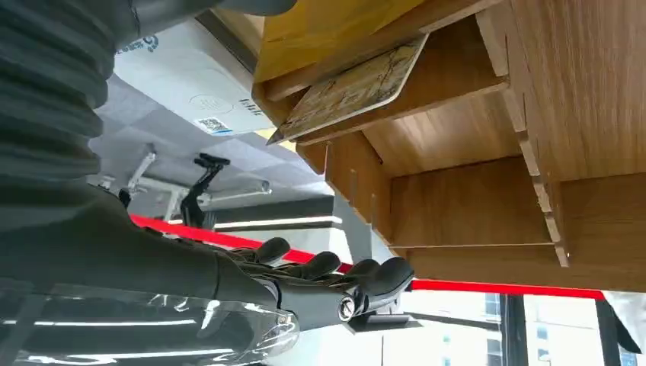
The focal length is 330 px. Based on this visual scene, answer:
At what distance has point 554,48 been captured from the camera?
0.136 meters

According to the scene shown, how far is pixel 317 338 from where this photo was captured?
320.9cm

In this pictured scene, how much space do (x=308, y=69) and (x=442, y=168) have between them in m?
0.122

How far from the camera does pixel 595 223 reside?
0.583 ft

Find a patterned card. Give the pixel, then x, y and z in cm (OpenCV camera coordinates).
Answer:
(351, 88), at (0.9, -3.2, 10.9)

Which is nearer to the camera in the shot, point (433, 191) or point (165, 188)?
point (433, 191)

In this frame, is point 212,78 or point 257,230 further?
point 257,230

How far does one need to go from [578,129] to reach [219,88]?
0.210 meters

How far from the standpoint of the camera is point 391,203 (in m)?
0.236

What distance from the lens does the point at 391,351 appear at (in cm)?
390.4

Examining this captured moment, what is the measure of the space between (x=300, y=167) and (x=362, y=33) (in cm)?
275.2

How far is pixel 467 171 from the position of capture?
207 millimetres

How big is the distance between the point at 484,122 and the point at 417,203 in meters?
0.069

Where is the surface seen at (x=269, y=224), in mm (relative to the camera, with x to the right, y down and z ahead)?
(-691, 493, 4179)

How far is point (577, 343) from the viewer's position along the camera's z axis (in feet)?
9.531

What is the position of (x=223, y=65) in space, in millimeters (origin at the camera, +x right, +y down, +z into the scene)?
(-61, -73, 201)

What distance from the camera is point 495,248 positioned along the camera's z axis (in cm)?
20.6

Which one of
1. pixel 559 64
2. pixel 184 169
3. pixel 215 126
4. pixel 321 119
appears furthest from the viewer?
pixel 184 169
